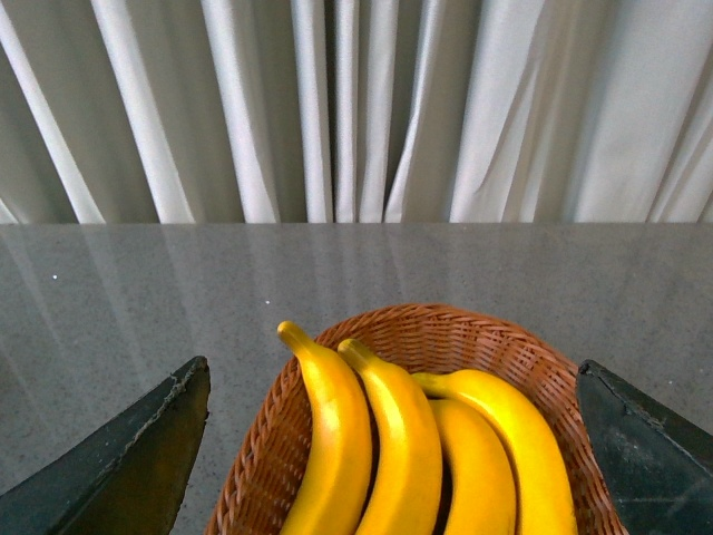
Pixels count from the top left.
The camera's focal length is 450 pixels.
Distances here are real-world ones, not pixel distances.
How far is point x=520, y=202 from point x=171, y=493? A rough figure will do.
0.65m
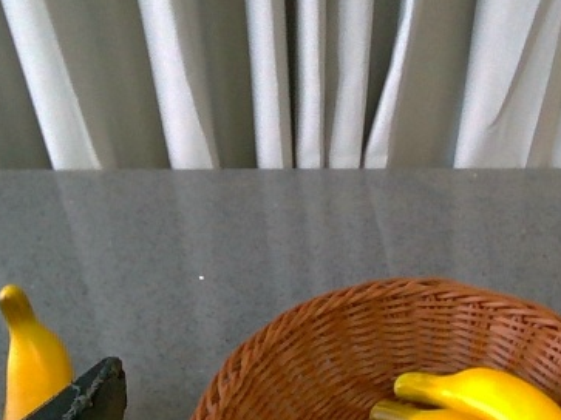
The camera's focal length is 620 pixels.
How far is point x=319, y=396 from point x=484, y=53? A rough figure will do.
0.39m
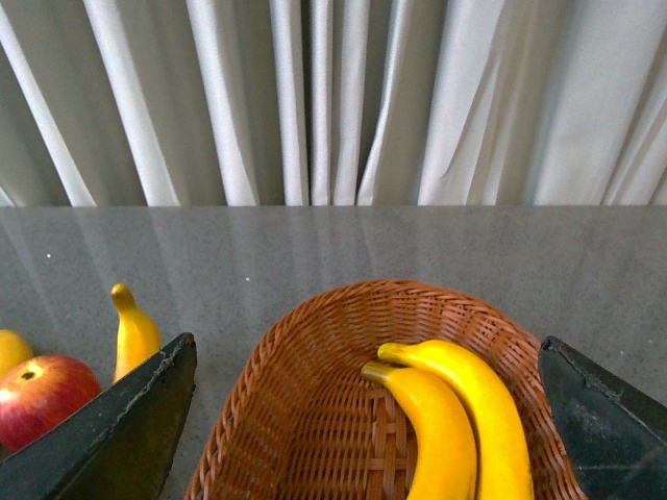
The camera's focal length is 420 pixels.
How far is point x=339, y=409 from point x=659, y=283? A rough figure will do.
0.43m
